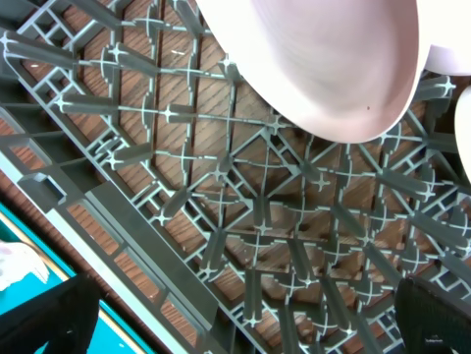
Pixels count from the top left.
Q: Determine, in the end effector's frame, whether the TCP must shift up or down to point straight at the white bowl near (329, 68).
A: up
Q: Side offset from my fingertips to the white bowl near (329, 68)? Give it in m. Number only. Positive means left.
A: -0.050
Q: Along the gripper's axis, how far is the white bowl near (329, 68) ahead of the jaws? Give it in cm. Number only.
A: 13.3
